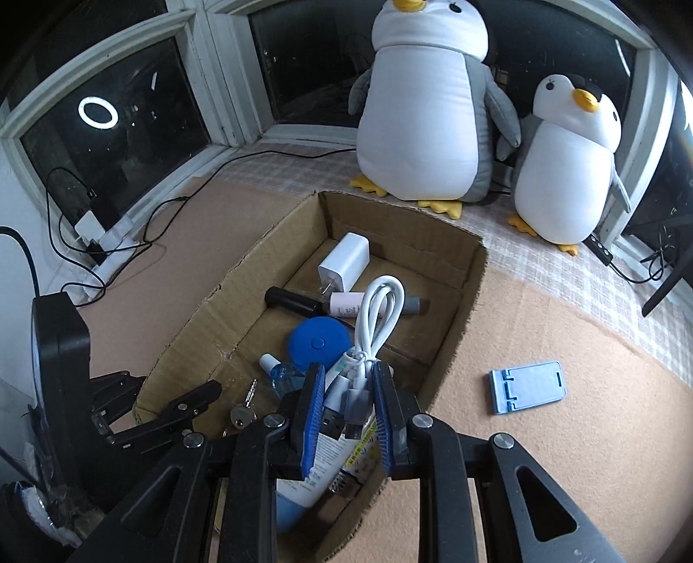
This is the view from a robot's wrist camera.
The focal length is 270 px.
distance from camera to the surface at (387, 373) (m)	0.105
line length the surface at (454, 149) to the surface at (507, 483) (m)	0.285
range to the surface at (507, 483) (m)	0.046
sensor-to-surface at (289, 156) distance (m)	0.428
sensor-to-surface at (256, 435) distance (m)	0.069
nearer the camera, the surface at (444, 395) or the surface at (454, 149)	surface at (444, 395)
